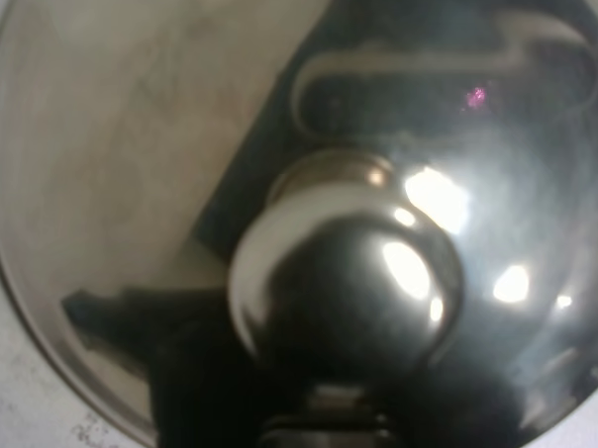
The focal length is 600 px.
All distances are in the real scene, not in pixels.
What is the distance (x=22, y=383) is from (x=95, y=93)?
0.259 ft

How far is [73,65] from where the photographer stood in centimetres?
14.8

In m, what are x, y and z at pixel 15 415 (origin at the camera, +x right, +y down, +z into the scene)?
(-0.076, 0.052, 0.164)

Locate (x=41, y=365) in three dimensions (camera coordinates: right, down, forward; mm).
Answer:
(-68, 37, 160)

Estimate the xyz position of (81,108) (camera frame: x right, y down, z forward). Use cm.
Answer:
(-5.3, -2.8, 15.0)

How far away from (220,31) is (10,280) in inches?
3.25

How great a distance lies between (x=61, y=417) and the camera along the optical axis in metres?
0.164

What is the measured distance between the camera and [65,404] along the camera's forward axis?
16.3cm

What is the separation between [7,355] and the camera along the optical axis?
160 mm

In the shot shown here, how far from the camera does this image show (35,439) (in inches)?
6.51

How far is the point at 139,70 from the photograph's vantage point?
14.9 cm

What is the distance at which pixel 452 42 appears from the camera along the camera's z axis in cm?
14.6

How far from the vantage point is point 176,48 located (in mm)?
147

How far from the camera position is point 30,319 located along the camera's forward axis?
15.7 centimetres
